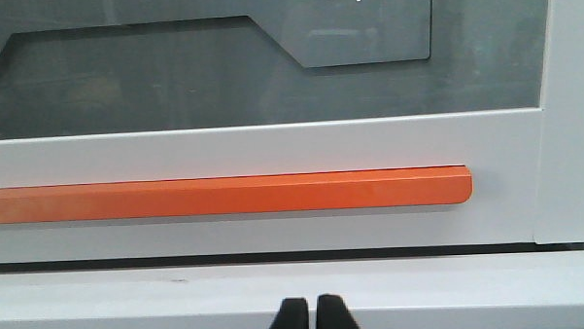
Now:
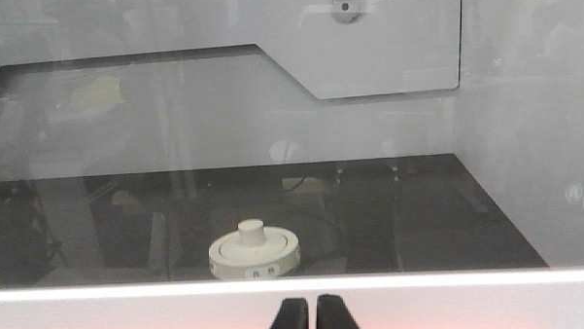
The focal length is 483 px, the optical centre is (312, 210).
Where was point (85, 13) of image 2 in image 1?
out of view
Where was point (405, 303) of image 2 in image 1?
[359, 138]
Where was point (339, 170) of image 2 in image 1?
hidden
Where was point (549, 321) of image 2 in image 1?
[464, 150]
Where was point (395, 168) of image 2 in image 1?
hidden
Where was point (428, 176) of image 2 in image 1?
hidden
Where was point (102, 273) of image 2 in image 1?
hidden
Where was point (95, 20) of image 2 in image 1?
out of view
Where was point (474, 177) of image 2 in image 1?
hidden
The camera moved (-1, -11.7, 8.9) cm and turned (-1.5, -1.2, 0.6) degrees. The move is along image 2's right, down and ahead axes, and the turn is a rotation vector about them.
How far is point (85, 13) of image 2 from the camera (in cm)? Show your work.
Match in image 1: out of view, so can't triangulate
Depth by eye ≈ 91.3 cm
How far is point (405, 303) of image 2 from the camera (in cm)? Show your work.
Match in image 1: (359, 138)
Lens distortion: small
With the camera's turn undone = (359, 138) rotated by (1.5, 1.2, -0.6) degrees = (369, 124)
Disparity in y = 124 − 303 = -179 px
Pixels from centre = 124 − 210 = -86 px
Depth = (focal length × move down − pixels from centre × move ahead) ÷ disparity = (483 × (-11.7) − (-86) × 8.9) ÷ (-179) = (-5651.1 − (-765.4)) ÷ (-179) = -4885.7 ÷ (-179) = 27.3 cm
